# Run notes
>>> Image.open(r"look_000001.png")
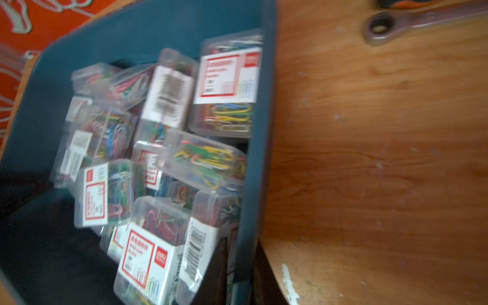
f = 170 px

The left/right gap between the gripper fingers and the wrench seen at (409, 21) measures 4.8 in to the right.
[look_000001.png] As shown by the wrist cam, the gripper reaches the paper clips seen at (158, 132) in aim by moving up.
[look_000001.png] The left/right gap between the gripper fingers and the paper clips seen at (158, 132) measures 2.9 in to the left.
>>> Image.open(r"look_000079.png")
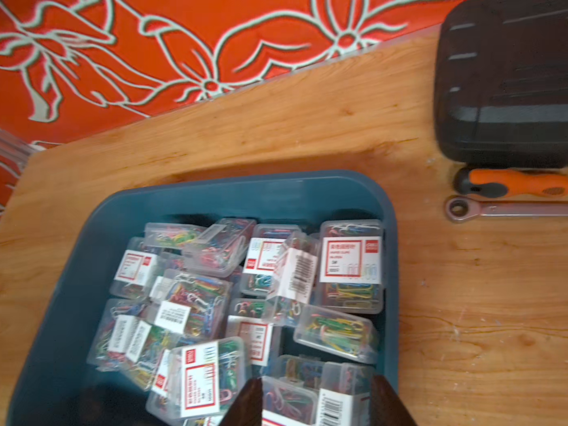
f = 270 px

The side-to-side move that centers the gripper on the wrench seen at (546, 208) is 7.5 in to the right.
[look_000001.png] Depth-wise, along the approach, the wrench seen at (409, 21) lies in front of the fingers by 3.5 in.
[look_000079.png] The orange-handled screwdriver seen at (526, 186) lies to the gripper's right.
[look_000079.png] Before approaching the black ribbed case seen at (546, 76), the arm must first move 6.6 in to the right and 3.8 in up.
